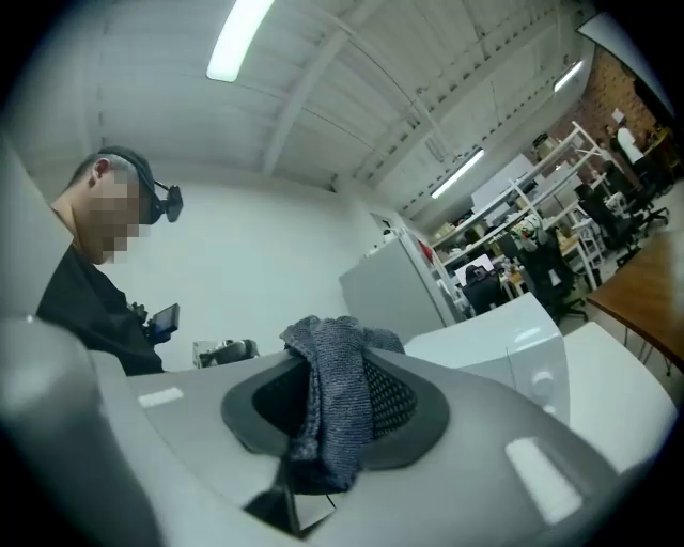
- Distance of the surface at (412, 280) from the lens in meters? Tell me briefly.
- Estimated at 0.76 m.
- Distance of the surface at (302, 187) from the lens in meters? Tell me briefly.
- Estimated at 1.61 m.
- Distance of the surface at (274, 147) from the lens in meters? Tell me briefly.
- Estimated at 1.15 m.
